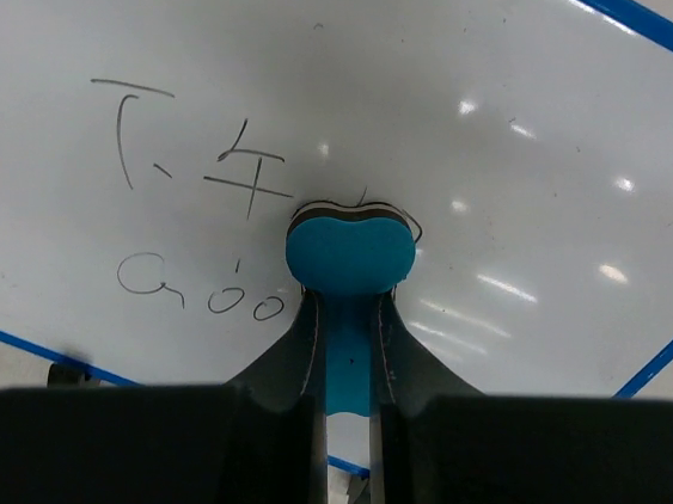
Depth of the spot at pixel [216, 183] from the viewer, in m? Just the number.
0.174
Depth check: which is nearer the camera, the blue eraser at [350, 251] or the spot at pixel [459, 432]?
spot at pixel [459, 432]
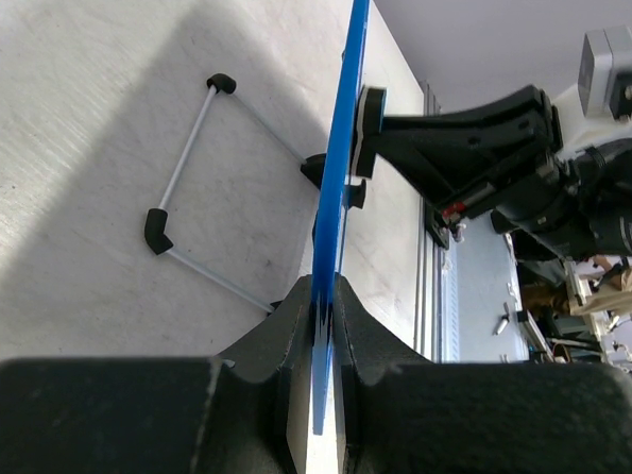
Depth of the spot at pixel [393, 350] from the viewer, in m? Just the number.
0.082
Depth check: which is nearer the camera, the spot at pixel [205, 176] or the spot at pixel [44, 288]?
spot at pixel [44, 288]
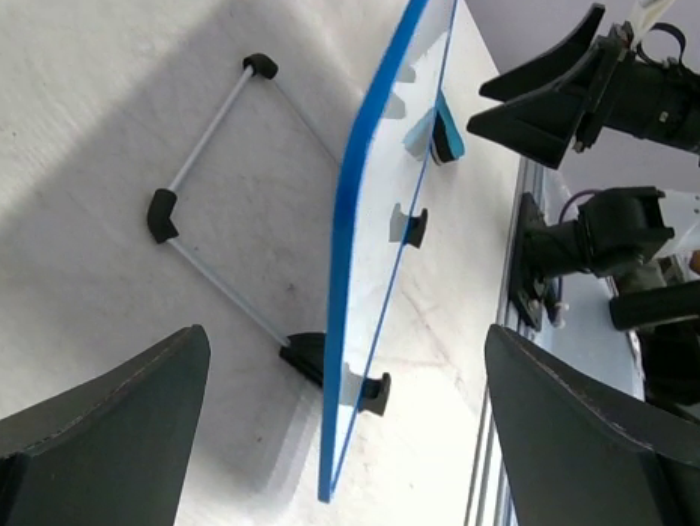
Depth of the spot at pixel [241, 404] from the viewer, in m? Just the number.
0.290
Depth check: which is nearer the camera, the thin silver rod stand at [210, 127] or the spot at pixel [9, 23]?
spot at pixel [9, 23]
